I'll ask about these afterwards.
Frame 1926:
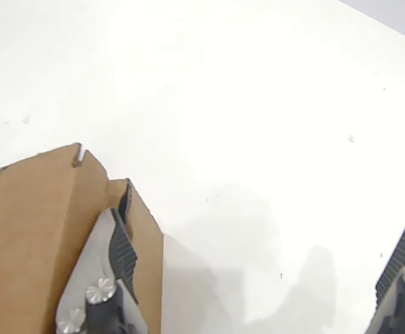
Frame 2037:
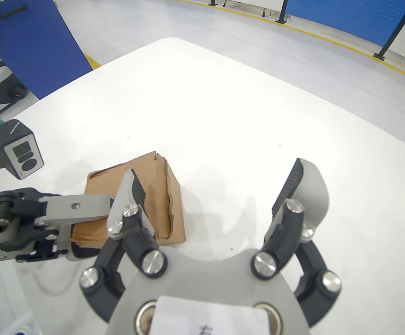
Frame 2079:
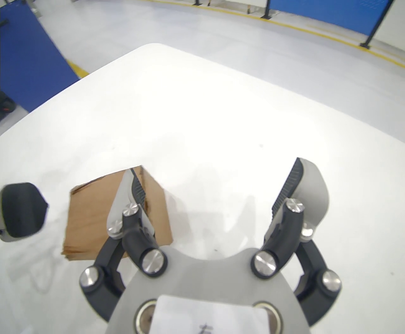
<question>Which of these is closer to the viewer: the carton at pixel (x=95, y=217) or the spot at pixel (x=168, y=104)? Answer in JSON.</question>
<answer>{"value": "carton at pixel (x=95, y=217)"}</answer>
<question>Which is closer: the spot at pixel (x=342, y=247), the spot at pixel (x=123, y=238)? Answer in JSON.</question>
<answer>{"value": "spot at pixel (x=123, y=238)"}</answer>
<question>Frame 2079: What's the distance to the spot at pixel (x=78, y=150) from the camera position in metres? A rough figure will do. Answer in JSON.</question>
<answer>{"value_m": 0.28}</answer>
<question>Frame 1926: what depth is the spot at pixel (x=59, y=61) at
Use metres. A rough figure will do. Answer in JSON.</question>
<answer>{"value_m": 0.31}</answer>
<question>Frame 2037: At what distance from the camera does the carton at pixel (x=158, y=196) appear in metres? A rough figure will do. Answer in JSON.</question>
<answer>{"value_m": 0.14}</answer>
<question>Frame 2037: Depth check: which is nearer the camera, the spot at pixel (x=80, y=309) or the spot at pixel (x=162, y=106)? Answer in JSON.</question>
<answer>{"value": "spot at pixel (x=80, y=309)"}</answer>
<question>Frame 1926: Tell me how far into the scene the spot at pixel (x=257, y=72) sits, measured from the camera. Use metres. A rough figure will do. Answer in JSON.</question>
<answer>{"value_m": 0.30}</answer>
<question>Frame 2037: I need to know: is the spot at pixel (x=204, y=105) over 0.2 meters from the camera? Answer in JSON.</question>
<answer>{"value": true}</answer>
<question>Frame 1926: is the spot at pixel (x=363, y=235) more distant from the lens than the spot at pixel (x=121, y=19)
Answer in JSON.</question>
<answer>{"value": false}</answer>
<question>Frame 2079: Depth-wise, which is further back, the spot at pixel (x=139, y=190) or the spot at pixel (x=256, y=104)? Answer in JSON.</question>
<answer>{"value": "spot at pixel (x=256, y=104)"}</answer>
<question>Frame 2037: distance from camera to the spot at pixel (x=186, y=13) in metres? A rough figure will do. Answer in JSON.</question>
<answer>{"value_m": 2.64}</answer>
